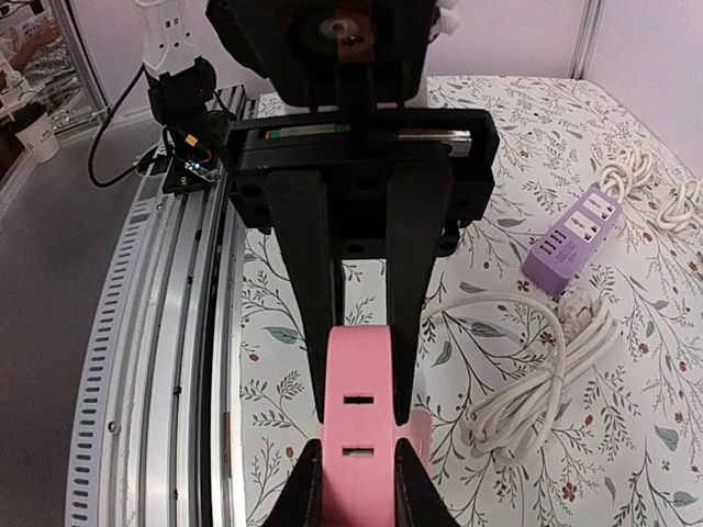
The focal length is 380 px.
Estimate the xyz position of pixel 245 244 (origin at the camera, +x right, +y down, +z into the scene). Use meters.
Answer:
(-0.114, -0.018, 0.387)

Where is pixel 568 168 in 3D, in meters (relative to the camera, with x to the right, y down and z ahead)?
(0.296, -0.128, 0.447)

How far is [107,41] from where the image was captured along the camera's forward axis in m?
0.50

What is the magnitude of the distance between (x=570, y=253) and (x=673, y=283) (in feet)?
0.53

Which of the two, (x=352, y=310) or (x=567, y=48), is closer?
(x=352, y=310)

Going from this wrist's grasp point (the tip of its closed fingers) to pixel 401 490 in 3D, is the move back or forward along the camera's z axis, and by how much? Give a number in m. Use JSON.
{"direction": "back", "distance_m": 0.023}

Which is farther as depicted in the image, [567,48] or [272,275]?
[567,48]

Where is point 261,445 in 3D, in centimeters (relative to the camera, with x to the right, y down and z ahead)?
(-6.9, 14.0, 25.6)

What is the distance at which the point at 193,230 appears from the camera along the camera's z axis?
405mm

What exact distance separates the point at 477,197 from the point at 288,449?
8.82 inches

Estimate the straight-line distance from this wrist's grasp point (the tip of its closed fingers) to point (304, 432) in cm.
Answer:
19.0

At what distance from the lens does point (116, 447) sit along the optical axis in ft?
0.82

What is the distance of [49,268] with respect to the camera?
1.257 feet

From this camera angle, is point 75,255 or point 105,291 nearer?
point 105,291

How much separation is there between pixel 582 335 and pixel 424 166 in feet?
0.76

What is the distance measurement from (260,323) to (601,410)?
0.31 m

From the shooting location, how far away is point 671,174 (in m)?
0.44

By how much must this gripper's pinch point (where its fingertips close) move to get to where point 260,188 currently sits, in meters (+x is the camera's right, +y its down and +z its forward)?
(-0.032, -0.077, 0.029)

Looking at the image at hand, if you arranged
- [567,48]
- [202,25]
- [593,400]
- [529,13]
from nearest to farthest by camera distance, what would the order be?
[593,400] < [202,25] < [529,13] < [567,48]

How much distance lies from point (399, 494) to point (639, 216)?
0.49 m

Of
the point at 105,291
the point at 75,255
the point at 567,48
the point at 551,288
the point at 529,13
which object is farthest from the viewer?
the point at 567,48

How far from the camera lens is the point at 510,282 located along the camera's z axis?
1.106 ft

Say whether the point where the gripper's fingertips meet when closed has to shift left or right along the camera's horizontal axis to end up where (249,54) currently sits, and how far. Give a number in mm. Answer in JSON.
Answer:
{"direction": "left", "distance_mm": 61}

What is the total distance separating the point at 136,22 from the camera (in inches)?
19.50

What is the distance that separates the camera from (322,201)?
112 mm

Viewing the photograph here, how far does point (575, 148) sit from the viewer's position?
476 mm

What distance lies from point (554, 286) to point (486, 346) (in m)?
0.09
